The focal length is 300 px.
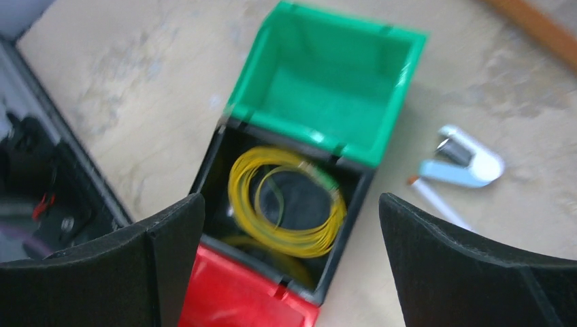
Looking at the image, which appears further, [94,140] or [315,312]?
[94,140]

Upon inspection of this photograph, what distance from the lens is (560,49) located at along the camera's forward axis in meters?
0.272

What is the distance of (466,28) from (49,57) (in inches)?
23.06

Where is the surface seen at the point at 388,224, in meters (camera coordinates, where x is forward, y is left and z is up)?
(0.136, -0.044, -0.026)

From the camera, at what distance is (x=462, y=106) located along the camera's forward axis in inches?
12.02

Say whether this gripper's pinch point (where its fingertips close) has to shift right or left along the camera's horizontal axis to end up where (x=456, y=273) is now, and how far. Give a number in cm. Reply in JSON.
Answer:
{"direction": "right", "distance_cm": 4.6}

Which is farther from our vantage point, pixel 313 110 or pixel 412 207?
pixel 313 110

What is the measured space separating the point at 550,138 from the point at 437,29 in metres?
0.158

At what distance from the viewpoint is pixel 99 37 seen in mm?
437

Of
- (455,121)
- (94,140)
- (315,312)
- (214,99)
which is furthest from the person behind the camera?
(94,140)

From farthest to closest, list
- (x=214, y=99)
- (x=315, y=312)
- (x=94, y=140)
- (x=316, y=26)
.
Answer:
(x=94, y=140)
(x=214, y=99)
(x=316, y=26)
(x=315, y=312)

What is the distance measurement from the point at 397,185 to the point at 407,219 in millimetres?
206

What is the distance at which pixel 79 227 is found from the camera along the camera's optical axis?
0.378m

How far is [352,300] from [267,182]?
0.504ft

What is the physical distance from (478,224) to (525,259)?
0.841ft

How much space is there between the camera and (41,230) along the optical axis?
39.4 cm

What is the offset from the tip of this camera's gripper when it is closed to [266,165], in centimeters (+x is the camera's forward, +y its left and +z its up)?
(18.7, 3.0, 1.8)

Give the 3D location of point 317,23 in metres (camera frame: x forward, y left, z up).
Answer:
(0.278, -0.023, 0.137)

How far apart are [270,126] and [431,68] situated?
0.631 feet

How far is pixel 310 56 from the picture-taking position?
34.0cm

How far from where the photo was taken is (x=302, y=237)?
0.314 metres

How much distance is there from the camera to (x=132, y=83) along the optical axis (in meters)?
0.410

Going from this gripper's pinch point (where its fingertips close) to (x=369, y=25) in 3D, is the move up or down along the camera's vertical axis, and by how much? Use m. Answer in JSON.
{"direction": "up", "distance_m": 0.140}

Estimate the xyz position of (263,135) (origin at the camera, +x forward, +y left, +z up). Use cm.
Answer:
(26.2, 2.7, 3.0)

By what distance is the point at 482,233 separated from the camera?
0.284 meters

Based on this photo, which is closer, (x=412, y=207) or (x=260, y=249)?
(x=412, y=207)

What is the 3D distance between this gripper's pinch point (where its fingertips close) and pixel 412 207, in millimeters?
58
